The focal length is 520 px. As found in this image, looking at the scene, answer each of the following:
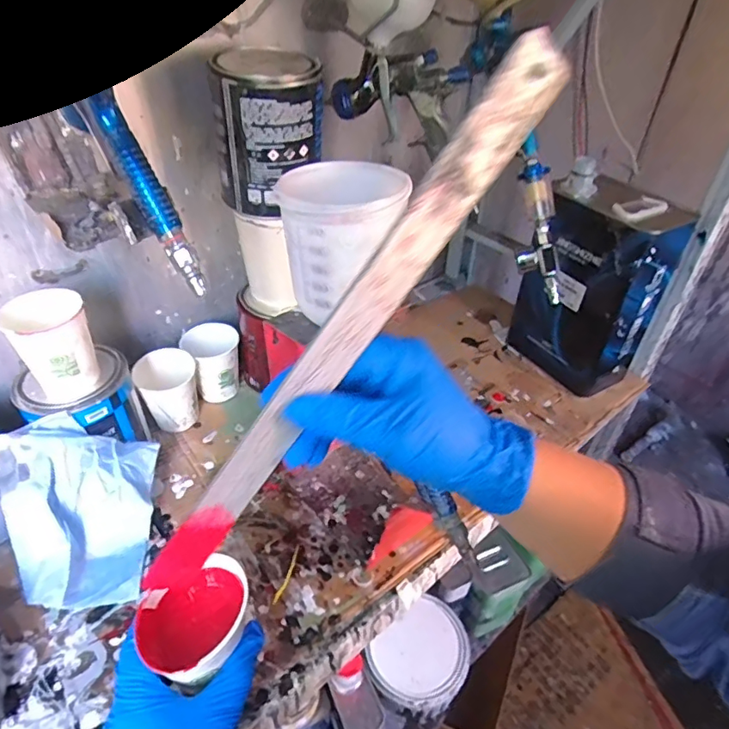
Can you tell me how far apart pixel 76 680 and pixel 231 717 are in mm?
192

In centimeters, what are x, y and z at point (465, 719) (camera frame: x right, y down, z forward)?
(21.2, 74.3, 108.4)

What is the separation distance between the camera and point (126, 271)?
1.905 feet

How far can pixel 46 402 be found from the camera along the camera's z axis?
51.0 centimetres

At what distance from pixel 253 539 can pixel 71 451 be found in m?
0.198

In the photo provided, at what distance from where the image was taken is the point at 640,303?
0.663 metres

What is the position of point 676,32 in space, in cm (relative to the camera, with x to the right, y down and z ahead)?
(79.5, -84.6, 131.7)

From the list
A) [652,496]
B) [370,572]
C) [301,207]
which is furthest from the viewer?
[370,572]

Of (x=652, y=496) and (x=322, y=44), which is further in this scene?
(x=322, y=44)

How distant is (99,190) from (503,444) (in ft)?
1.283

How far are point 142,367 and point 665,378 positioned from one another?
1.430 metres

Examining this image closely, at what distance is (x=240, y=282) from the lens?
69.3 centimetres

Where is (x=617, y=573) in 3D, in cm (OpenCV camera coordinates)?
(15.6, 12.9, 31.9)

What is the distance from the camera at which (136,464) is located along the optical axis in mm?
538

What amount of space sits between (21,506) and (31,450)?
5.2 centimetres

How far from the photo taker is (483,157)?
0.237 m

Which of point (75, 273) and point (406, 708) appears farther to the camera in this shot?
point (406, 708)

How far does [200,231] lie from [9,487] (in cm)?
34.3

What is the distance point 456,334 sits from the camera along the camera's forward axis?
84.8 cm

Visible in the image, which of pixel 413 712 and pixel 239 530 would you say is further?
pixel 413 712

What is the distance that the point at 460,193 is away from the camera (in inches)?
9.57

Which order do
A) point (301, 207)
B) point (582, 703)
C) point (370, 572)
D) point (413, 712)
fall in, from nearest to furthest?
point (301, 207) → point (370, 572) → point (413, 712) → point (582, 703)

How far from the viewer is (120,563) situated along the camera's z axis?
0.511 meters
